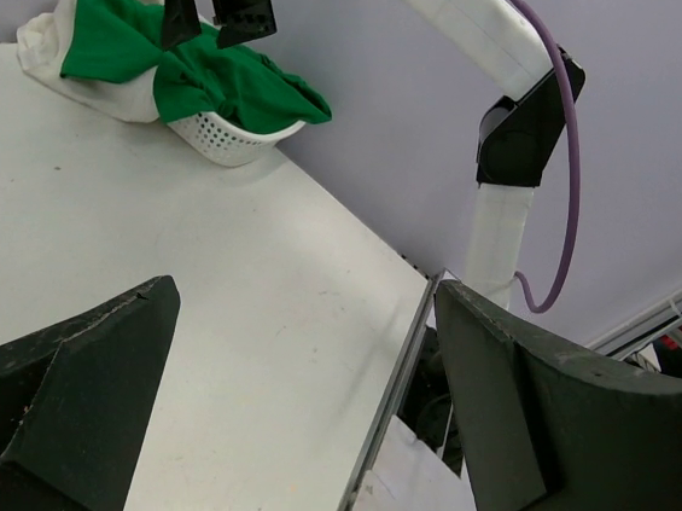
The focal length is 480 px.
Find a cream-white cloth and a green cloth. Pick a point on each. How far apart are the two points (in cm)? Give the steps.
Cream-white cloth: at (44, 36), depth ≈ 66.8 cm
Green cloth: at (234, 82), depth ≈ 72.5 cm
Gap across the image ≈ 26.7 cm
Depth gap = 72.5 − 66.8 = 5.7 cm
Total distance = √(gap across the image² + depth gap²) = √(26.7² + 5.7²) = 27.3 cm
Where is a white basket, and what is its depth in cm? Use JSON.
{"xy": [217, 139], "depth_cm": 68.7}
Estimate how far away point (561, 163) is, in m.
0.761
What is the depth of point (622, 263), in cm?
78.6
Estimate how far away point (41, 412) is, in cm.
8.1
